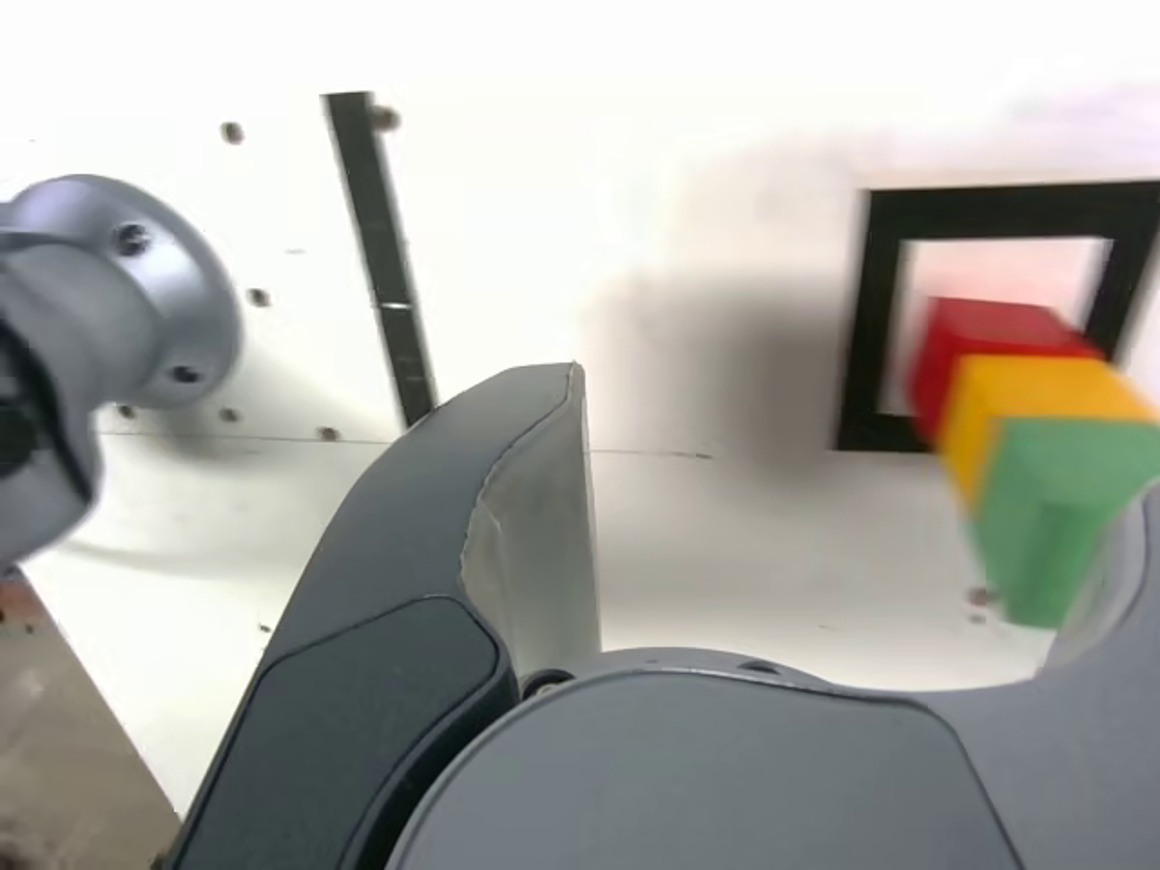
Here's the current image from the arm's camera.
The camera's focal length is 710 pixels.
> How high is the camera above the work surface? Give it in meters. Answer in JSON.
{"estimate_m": 0.26}
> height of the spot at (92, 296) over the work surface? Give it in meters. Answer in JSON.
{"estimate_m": 0.04}
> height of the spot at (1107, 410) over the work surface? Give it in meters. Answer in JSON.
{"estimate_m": 0.07}
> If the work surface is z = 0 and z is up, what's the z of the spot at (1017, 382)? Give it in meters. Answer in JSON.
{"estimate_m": 0.06}
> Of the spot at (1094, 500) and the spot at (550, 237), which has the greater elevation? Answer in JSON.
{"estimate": "spot at (1094, 500)"}
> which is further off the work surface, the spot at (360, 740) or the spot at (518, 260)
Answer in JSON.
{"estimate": "spot at (360, 740)"}
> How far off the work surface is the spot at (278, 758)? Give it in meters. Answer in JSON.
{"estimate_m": 0.23}
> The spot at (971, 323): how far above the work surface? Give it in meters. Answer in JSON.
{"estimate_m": 0.02}
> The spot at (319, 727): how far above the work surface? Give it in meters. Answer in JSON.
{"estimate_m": 0.23}
